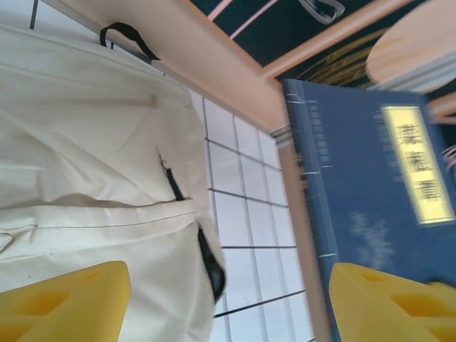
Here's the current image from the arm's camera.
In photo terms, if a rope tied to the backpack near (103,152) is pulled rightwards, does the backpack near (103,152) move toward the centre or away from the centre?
Toward the centre

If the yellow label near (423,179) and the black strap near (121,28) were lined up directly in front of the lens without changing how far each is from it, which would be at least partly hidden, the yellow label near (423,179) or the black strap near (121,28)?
The black strap

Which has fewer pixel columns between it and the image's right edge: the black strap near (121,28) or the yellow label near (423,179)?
The yellow label

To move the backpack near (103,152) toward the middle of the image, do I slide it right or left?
Right

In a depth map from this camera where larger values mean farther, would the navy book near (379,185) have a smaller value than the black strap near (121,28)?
Yes

